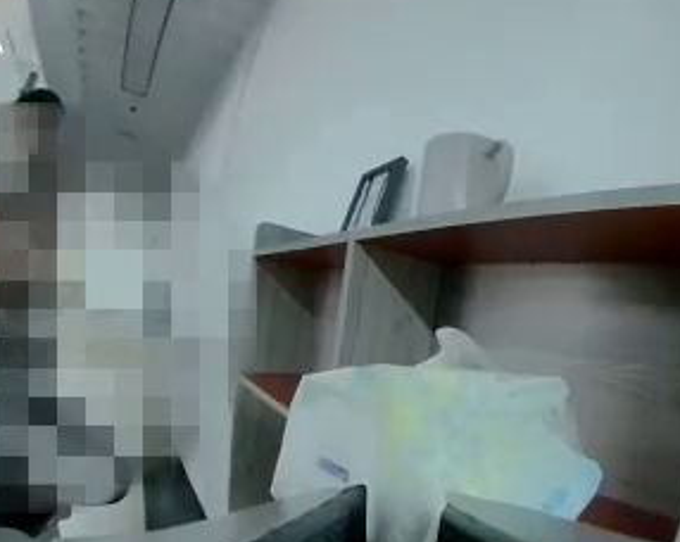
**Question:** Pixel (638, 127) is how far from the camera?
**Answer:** 10.1 inches

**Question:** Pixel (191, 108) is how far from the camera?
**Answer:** 123.5 inches

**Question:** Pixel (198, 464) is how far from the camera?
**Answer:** 50.6 inches

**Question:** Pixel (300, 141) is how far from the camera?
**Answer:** 35.7 inches

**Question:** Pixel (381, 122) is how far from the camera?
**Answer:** 24.0 inches

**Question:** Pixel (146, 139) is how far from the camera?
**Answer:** 147.2 inches

